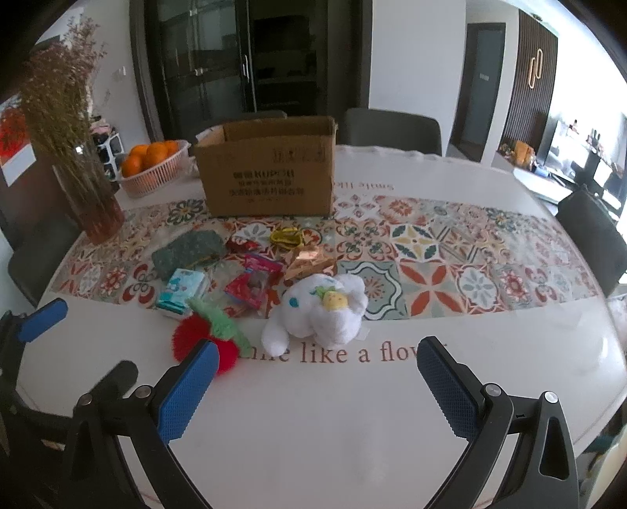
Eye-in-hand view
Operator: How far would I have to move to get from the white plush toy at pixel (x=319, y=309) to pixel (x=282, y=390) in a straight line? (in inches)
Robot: 3.9 inches
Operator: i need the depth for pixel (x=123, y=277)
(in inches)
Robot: 13.5 inches
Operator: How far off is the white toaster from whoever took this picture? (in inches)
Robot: Not in frame
